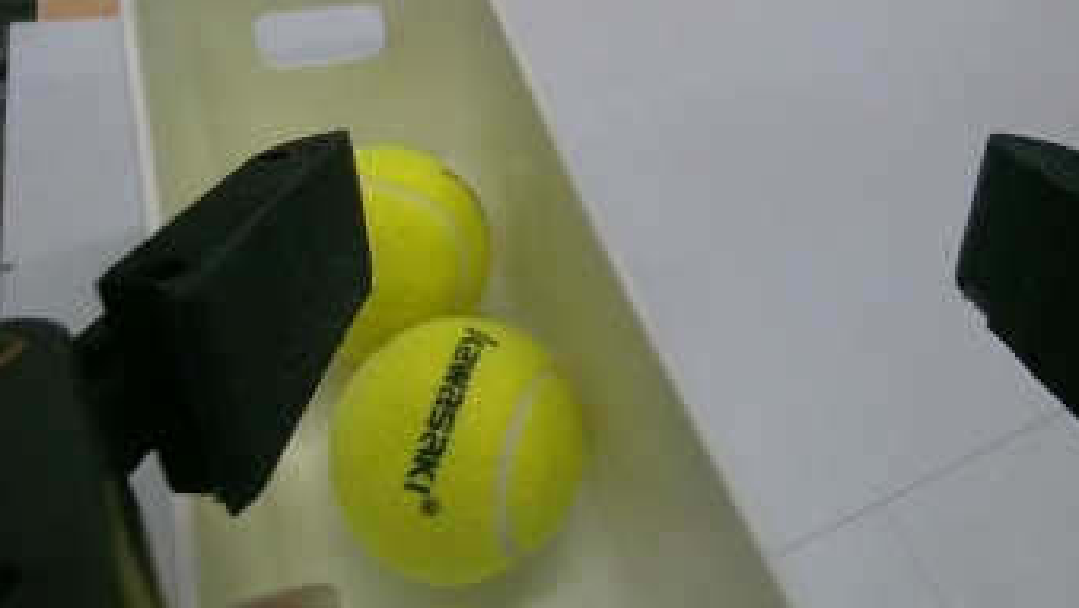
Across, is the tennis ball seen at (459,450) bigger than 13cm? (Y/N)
N.
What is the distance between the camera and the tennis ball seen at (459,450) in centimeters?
16.4cm.
